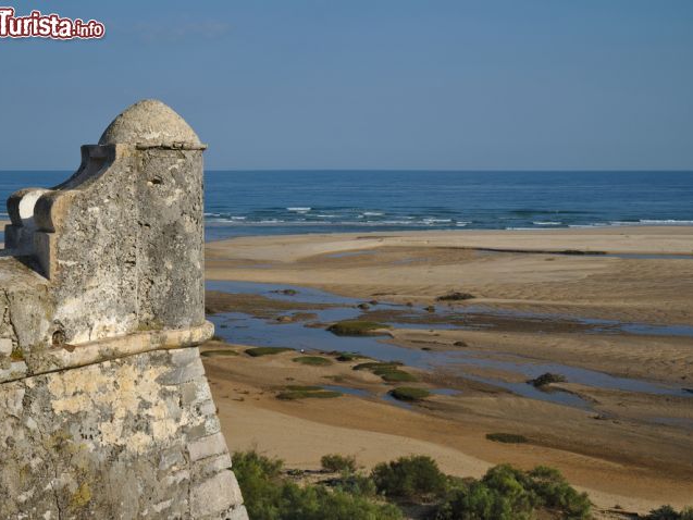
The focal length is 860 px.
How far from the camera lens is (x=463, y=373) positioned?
1768cm

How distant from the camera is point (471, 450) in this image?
12843mm

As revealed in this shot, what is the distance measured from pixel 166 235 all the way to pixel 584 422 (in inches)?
449

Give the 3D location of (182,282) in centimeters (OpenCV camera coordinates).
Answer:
(-90, 12, 470)

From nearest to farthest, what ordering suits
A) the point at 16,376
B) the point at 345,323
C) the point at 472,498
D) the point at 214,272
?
the point at 16,376
the point at 472,498
the point at 345,323
the point at 214,272

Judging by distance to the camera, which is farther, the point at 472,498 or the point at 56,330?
the point at 472,498

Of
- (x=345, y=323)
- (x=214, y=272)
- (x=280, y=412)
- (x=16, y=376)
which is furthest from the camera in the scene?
(x=214, y=272)

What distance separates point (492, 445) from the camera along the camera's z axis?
1315 centimetres

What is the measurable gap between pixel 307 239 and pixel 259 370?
2891 cm

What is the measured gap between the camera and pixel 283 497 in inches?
341

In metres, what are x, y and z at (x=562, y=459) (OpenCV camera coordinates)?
(3.14, 2.90, 12.57)

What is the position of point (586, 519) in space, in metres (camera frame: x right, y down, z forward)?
(2.68, 2.90, 9.68)

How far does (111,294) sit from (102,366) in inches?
14.3

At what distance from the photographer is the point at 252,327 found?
2253cm

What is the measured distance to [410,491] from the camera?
33.6 feet

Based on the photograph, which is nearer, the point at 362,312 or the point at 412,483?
the point at 412,483

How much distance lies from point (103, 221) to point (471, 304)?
22389mm

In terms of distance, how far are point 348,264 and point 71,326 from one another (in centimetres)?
3116

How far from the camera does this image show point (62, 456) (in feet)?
13.6

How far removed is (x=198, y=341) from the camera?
4.74 meters

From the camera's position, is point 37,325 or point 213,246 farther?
point 213,246

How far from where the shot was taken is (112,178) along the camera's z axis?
4365 millimetres

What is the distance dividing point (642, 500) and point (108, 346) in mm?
8664
